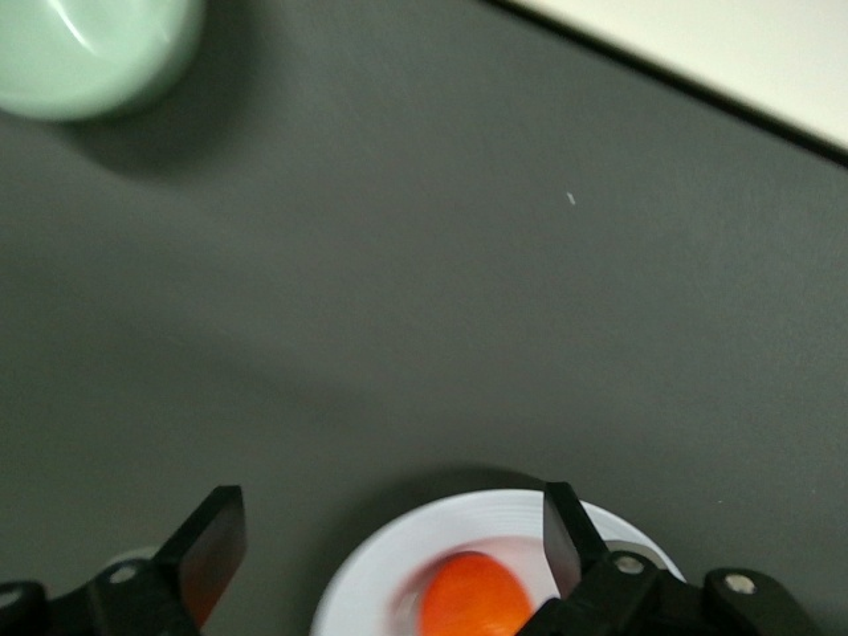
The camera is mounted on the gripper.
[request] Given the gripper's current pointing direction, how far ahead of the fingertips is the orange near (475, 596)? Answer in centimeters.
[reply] approx. 9.2 centimeters
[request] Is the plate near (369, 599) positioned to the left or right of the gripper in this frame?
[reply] left
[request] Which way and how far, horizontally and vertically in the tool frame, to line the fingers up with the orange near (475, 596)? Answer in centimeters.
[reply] 3.4 centimeters right and 8.7 centimeters down
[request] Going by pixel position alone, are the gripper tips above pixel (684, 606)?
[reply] yes
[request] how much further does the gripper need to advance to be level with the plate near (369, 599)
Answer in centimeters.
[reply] approx. 12.0 centimeters
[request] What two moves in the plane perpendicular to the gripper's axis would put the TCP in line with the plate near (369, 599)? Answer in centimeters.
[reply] 2.4 centimeters left and 10.7 centimeters down
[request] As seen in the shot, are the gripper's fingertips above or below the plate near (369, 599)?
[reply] above
